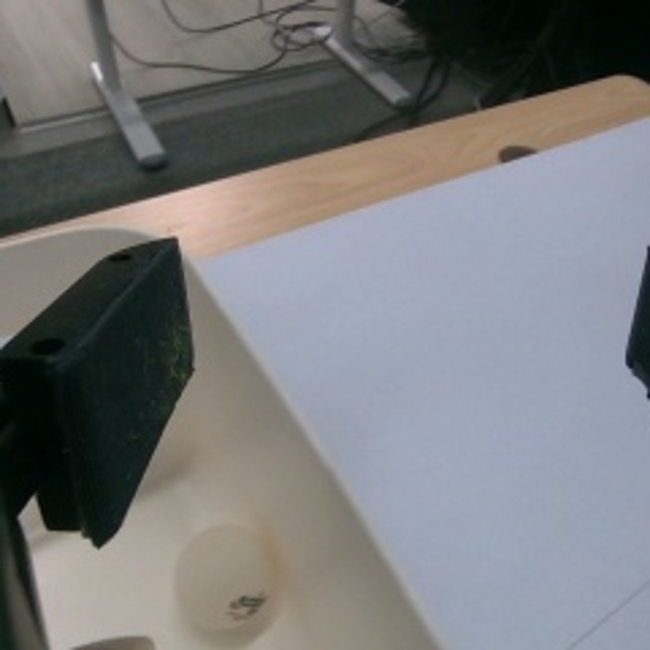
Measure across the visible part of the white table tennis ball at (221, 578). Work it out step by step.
Physical size ≈ 4.0 cm
Edges: (177, 578), (274, 578)
Apparent size = 274 − 177 = 97 px
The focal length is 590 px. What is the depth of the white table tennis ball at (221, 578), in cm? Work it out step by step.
Distance from the camera = focal length × physical size ÷ apparent size = 590 × 4.0 ÷ 97 = 24.3 cm
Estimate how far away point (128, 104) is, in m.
1.568
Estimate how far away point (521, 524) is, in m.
0.290
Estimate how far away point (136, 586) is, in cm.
24.7
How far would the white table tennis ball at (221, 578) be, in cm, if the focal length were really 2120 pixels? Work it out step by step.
Distance from the camera = focal length × physical size ÷ apparent size = 2120 × 4.0 ÷ 97 = 87.4 cm
